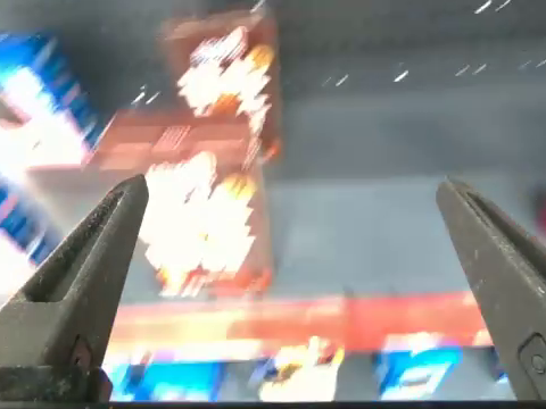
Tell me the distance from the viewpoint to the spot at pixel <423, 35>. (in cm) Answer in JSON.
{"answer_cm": 43.8}
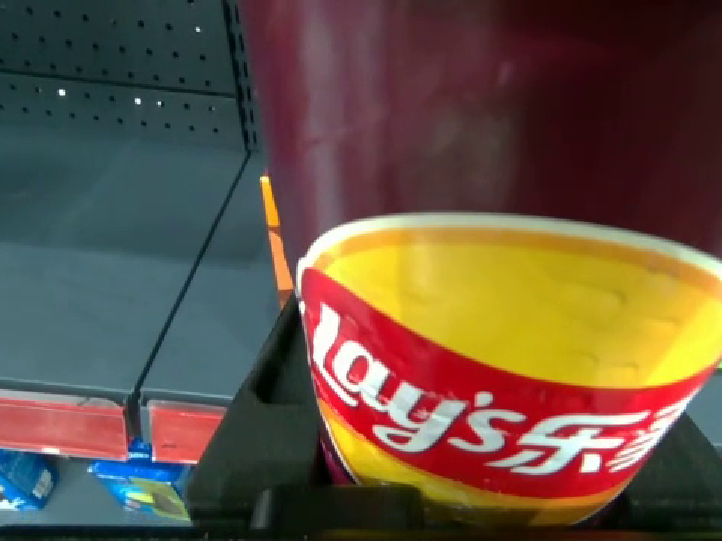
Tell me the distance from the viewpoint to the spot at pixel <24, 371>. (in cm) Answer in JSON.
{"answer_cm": 35.1}
